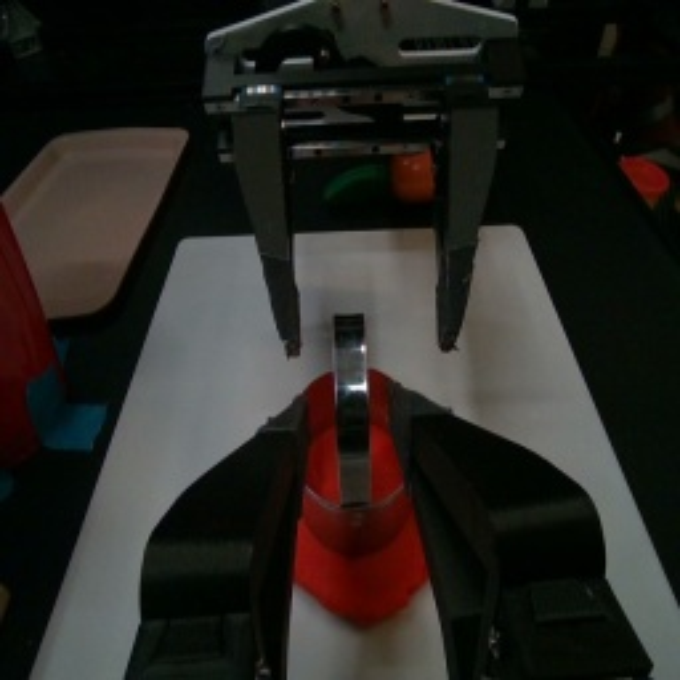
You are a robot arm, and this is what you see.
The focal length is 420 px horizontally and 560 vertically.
How far is it from the spot at pixel 519,389 over to the spot at pixel 572,200?
A. 17.3 cm
B. 10.7 cm
Answer:
A. 17.3 cm
Find the distance between the spot at pixel 181,397 and the spot at pixel 524,235.
A. 13.2 cm
B. 26.5 cm
C. 18.7 cm
Answer:
B. 26.5 cm
Please tell me the depth of the spot at pixel 181,397 as seen from the camera.
A. 25.4 cm
B. 12.5 cm
Answer:
A. 25.4 cm
